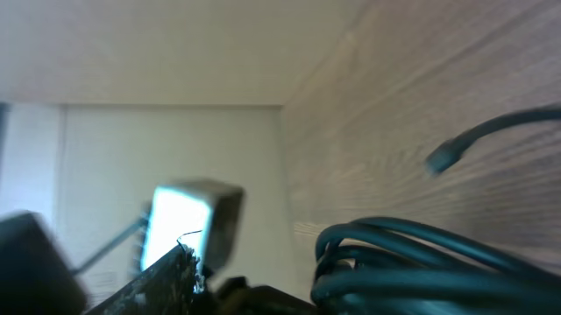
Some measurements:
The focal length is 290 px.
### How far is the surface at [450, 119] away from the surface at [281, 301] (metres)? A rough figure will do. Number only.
0.31

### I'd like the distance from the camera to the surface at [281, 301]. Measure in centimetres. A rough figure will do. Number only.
14

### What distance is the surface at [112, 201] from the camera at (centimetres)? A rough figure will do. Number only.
80

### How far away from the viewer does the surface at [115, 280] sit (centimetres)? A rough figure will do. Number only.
75

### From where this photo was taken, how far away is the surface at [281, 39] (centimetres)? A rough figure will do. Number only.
55

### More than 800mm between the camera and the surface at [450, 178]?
No.

